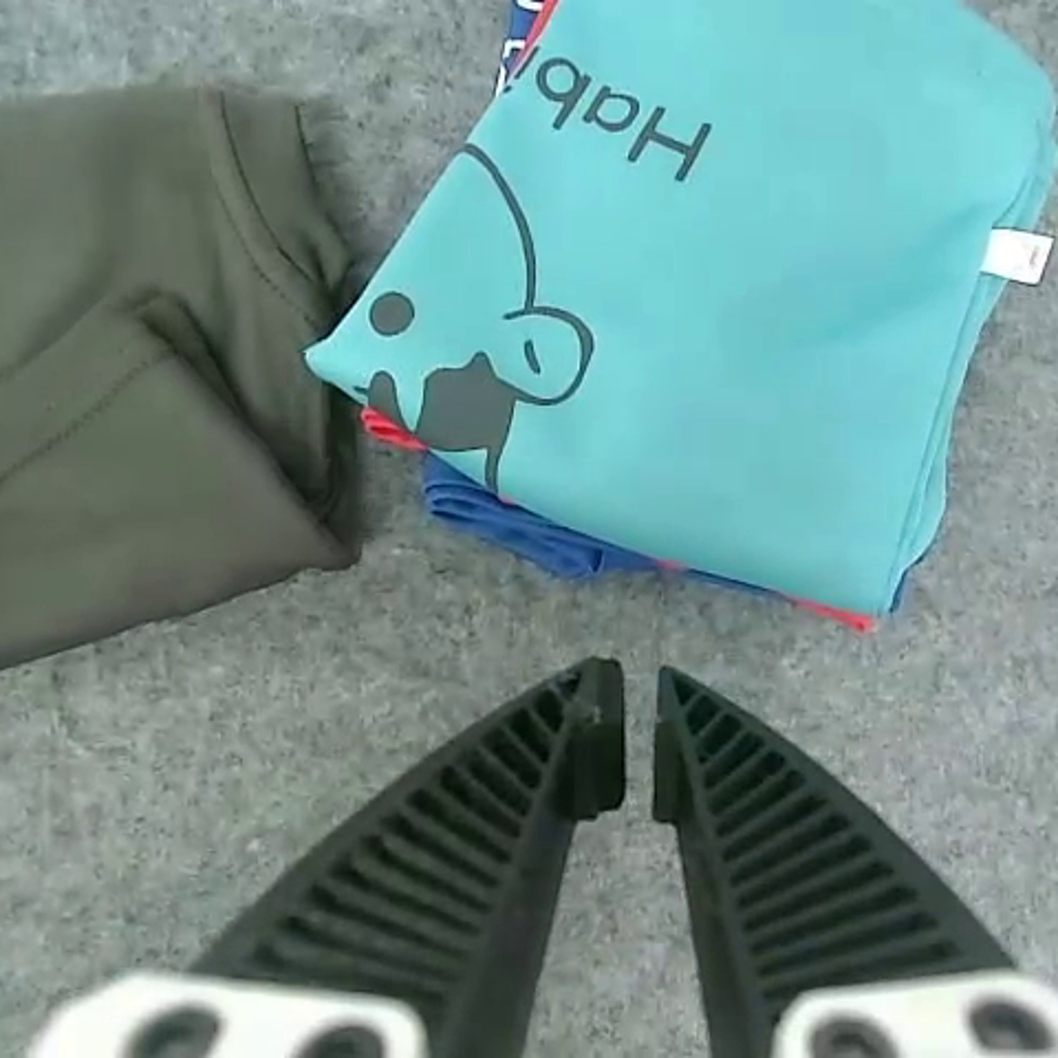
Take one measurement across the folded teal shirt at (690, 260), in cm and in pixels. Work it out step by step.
Real size ≈ 13.4 cm
Endpoints: (448, 163), (965, 371)
Apparent size = √((965 − 448)² + (371 − 163)²) = 557 px
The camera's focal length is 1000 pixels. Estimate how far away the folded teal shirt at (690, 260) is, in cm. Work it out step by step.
Distance = focal length × real size / apparent size = 1000 × 13.4 / 557 = 24.1 cm
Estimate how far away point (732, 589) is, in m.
0.298
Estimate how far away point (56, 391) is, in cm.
26.0
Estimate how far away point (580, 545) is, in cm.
27.0
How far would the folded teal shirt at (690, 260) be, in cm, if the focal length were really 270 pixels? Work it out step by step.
Distance = focal length × real size / apparent size = 270 × 13.4 / 557 = 6.5 cm
